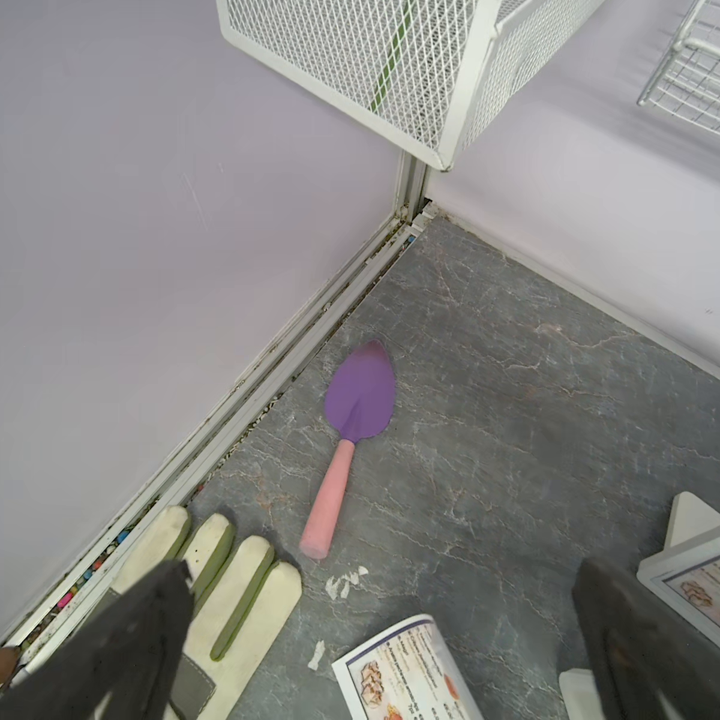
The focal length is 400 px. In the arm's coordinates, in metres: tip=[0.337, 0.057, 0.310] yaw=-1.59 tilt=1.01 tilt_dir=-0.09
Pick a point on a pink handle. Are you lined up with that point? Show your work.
Pink handle: pixel (327, 506)
Where the gripper would land if lowered vertically: (336, 604)
Error right in the picture ≈ -0.011 m
Error up in the picture ≈ 0.071 m
Picture right, in the arm's axes = (cos(yaw), sin(yaw)) = (cos(-1.59), sin(-1.59)) = (-0.019, -1.000)
Picture up, in the arm's axes = (-sin(yaw), cos(yaw)) = (1.000, -0.019)
Move = error right × picture right + error up × picture up = -0.011 × (-0.019, -1.000) + 0.071 × (1.000, -0.019) = (0.071, 0.010) m
New position = tip + move = (0.337, 0.057) + (0.071, 0.010) = (0.408, 0.067) m
Length of the move = √(0.071² + 0.010²) = 0.072 m
Lined up (within 0.02 m)? 0.072 ≥ 0.02, so no
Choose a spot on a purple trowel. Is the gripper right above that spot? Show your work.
Purple trowel: pixel (363, 388)
Where the gripper would land if lowered vertically: (336, 604)
Error right in the picture ≈ 0.020 m
Error up in the picture ≈ 0.187 m
Picture right, in the arm's axes = (cos(yaw), sin(yaw)) = (cos(-1.59), sin(-1.59)) = (-0.019, -1.000)
Picture up, in the arm's axes = (-sin(yaw), cos(yaw)) = (1.000, -0.019)
Move = error right × picture right + error up × picture up = 0.020 × (-0.019, -1.000) + 0.187 × (1.000, -0.019) = (0.187, -0.024) m
New position = tip + move = (0.337, 0.057) + (0.187, -0.024) = (0.524, 0.033) m
Length of the move = √(0.187² + (-0.024)²) = 0.189 m
Lined up (within 0.02 m)? 0.189 ≥ 0.02, so no
